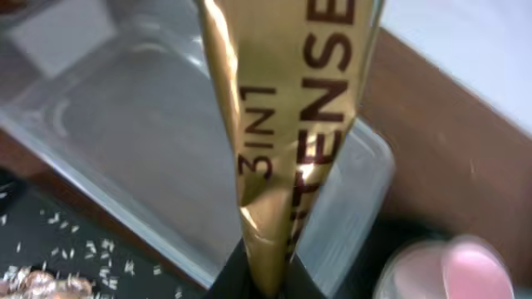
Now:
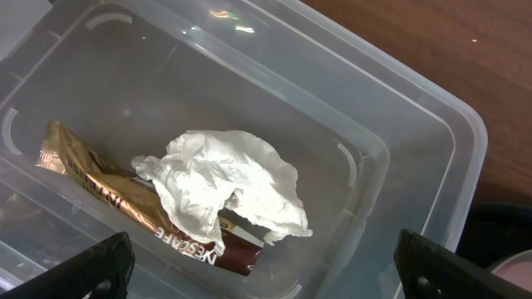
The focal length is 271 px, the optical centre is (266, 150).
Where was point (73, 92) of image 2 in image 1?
[114, 96]
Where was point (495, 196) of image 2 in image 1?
[409, 214]
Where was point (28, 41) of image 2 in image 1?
[89, 55]
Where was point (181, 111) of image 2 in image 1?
[194, 123]
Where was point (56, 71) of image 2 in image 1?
[102, 79]
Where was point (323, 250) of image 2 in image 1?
hidden
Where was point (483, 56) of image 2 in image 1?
[408, 117]
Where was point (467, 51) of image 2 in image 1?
[398, 112]
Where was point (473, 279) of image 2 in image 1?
on the gripper
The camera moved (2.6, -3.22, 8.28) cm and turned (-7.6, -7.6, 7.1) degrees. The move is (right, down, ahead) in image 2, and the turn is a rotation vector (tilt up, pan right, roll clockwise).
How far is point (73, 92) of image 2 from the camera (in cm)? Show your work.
Match in image 1: (114, 96)
Lens distortion: small
Without the rotation = (114, 96) rotated by (7.6, 7.6, -7.1) degrees = (147, 79)
Shift in x = 147 - 73 = 74 px
Pixels from centre = 147 - 266 = -119 px
Depth = (focal length * move right - pixels from centre * move ahead) / shift = (271 * 2.6 - (-119) * 8.28) / 74 = (704.6 - (-985.32)) / 74 = 1689.92 / 74 = 22.8 cm
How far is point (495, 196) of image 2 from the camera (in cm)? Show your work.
Match in image 1: (409, 214)
Lens distortion: small
Without the rotation = (409, 214) rotated by (7.6, 7.6, -7.1) degrees = (461, 159)
Shift in y = 159 - 196 = -37 px
Pixels from centre = 159 - 150 = 9 px
Depth = (focal length * move down - pixels from centre * move ahead) / shift = (271 * (-3.22) - 9 * 8.28) / (-37) = (-872.62 - 74.52) / (-37) = -947.14 / (-37) = 25.6 cm
